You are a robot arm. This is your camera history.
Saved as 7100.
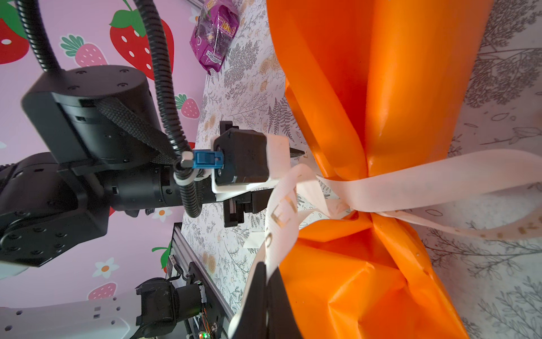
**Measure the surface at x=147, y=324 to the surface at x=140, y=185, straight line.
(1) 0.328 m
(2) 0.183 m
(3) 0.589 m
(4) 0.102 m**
(1) 0.328 m

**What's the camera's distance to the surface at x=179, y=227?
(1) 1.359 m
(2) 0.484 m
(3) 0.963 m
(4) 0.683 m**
(4) 0.683 m

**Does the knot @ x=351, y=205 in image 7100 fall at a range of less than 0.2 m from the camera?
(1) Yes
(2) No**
(1) Yes

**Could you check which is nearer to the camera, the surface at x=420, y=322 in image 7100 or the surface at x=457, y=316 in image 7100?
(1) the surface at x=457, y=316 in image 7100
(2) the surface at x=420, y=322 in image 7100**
(1) the surface at x=457, y=316 in image 7100

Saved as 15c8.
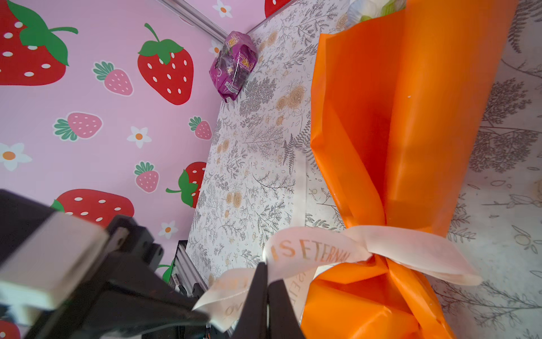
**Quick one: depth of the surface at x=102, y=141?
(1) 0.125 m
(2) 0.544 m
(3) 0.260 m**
(2) 0.544 m

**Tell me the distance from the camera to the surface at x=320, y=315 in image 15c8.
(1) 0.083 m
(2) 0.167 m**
(2) 0.167 m

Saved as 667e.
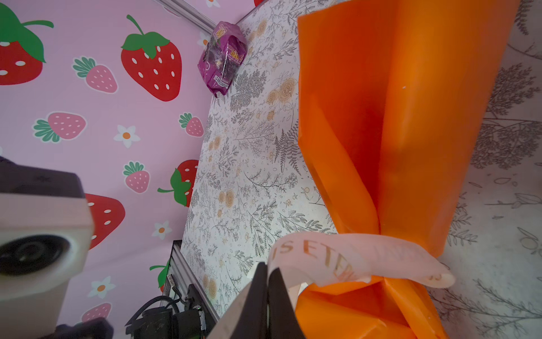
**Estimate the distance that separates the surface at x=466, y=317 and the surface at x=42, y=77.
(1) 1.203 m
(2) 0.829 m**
(2) 0.829 m

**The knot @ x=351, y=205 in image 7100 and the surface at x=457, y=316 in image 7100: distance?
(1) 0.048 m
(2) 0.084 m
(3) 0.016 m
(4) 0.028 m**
(2) 0.084 m

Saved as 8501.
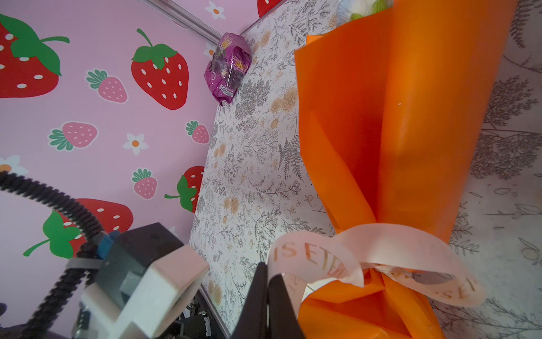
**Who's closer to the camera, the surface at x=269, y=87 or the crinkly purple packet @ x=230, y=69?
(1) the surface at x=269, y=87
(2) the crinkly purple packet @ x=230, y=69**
(1) the surface at x=269, y=87

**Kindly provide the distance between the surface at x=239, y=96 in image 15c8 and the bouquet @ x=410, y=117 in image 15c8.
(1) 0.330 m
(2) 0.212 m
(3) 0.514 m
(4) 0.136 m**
(3) 0.514 m

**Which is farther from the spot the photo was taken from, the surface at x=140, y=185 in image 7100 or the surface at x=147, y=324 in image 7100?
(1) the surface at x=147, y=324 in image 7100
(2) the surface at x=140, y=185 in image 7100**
(1) the surface at x=147, y=324 in image 7100

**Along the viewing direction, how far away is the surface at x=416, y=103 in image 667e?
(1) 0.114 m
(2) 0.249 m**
(1) 0.114 m

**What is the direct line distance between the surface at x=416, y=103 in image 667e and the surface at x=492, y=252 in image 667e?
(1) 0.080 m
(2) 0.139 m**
(2) 0.139 m

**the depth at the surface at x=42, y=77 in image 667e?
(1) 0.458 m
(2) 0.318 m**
(1) 0.458 m

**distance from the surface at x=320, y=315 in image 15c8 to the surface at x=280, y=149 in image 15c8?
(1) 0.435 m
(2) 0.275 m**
(2) 0.275 m

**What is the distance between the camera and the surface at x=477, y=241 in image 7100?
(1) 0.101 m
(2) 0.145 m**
(2) 0.145 m

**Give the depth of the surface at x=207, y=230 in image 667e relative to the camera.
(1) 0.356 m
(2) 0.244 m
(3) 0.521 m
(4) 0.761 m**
(3) 0.521 m

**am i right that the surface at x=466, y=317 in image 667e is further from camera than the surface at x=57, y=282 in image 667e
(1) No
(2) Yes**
(2) Yes

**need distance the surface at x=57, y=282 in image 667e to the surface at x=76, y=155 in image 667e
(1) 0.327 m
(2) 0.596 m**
(2) 0.596 m

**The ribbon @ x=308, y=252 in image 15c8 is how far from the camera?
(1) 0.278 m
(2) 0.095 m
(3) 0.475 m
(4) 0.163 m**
(2) 0.095 m

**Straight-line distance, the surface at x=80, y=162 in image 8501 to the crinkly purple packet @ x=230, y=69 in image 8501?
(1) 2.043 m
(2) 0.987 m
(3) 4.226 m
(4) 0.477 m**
(4) 0.477 m

